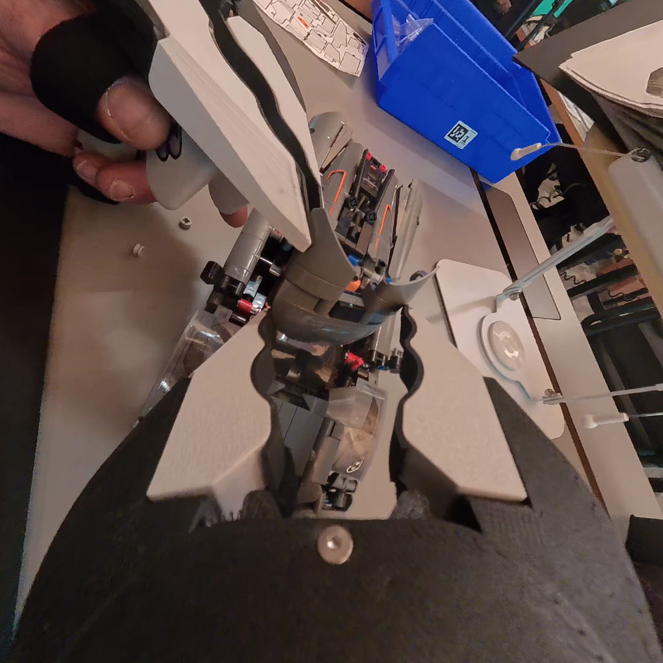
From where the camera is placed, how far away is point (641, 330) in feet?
3.103

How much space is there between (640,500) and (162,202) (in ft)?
2.081

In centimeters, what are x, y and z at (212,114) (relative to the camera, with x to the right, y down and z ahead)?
(-3.4, -6.2, 8.7)

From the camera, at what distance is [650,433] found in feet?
3.062

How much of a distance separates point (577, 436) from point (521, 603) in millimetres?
455

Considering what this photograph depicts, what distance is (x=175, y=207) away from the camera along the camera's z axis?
0.122m

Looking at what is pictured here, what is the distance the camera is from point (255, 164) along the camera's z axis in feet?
0.303

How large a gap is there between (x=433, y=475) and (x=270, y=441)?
0.038 m

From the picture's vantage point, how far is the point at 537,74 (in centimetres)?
30.3

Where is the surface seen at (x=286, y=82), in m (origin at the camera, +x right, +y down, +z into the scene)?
(-0.019, -0.107, 0.131)

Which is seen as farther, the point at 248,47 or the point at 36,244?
the point at 36,244

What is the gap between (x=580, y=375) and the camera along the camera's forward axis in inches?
17.37

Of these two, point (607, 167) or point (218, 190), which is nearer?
point (218, 190)

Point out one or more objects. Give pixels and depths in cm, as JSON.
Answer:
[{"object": "sticker sheet", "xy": [313, 33], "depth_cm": 40.5}, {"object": "lens", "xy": [505, 344], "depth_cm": 34.8}, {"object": "blue bin", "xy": [455, 83], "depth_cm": 38.8}]

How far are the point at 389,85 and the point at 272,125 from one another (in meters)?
0.387

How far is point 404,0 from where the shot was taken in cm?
46.4

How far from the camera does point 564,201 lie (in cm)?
167.0

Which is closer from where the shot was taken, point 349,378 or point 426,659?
point 426,659
